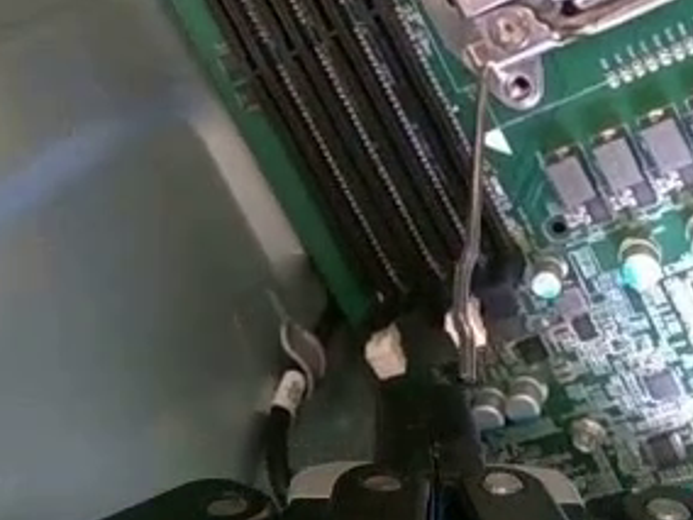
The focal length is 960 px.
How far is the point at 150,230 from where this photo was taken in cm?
19.4

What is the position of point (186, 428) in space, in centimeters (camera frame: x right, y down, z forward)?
(-3.0, 3.1, 18.6)

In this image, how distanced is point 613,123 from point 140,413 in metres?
0.11

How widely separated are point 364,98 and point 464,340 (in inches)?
2.24

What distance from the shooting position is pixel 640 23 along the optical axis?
190mm

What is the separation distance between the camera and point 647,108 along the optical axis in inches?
7.75

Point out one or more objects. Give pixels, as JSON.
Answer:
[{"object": "thin wire socket lever", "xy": [477, 213]}]

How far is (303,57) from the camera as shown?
0.21 meters

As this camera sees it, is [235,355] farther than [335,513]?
Yes

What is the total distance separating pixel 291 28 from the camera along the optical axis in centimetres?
20.6

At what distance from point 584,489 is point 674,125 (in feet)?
0.32

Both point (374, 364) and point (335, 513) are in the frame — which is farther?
point (374, 364)

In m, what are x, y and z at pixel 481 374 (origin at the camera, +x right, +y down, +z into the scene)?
(0.032, 0.027, 0.235)

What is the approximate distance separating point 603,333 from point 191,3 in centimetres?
12.1

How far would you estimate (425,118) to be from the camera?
0.675 ft

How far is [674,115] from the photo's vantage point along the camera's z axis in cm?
19.3

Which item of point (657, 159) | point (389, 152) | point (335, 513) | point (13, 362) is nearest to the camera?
point (335, 513)

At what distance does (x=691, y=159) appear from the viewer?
19.7 centimetres
